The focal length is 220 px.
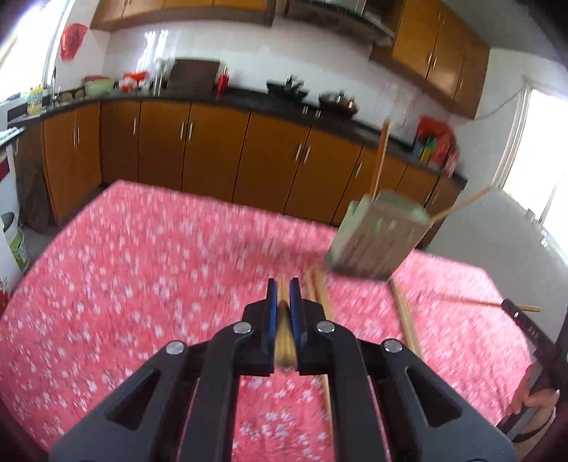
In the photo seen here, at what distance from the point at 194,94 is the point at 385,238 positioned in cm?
146.1

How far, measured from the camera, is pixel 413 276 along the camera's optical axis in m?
0.41

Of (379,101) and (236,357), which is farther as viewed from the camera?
(379,101)

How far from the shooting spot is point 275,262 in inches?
13.06

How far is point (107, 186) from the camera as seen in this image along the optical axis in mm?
1301

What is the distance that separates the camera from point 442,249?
1.68m

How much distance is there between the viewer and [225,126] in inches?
46.26

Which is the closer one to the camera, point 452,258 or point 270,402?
point 270,402

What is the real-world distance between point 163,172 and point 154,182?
11.7 centimetres

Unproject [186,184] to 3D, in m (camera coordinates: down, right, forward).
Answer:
(-0.326, -0.670, 1.380)

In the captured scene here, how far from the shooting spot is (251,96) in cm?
149.9

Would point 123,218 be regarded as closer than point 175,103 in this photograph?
Yes

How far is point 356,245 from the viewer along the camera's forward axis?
31.4cm

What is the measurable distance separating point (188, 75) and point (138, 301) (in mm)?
1834

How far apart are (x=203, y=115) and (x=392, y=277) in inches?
50.32

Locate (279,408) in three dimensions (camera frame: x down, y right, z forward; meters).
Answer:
(0.171, -0.004, 0.161)

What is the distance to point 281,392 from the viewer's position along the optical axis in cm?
17.6
